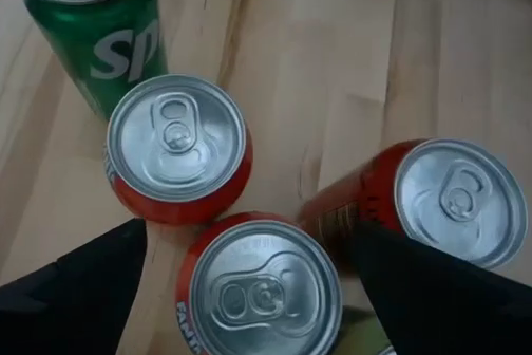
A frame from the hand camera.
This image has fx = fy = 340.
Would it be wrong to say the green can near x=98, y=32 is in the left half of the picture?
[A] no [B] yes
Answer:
A
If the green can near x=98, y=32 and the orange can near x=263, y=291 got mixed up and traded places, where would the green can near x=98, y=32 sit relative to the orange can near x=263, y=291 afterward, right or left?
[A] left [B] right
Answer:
B
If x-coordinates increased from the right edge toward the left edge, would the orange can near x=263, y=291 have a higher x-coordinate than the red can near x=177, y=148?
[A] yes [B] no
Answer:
B
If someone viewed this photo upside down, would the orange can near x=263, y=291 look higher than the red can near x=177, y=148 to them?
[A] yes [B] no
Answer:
A
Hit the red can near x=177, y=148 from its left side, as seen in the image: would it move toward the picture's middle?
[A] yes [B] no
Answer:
A
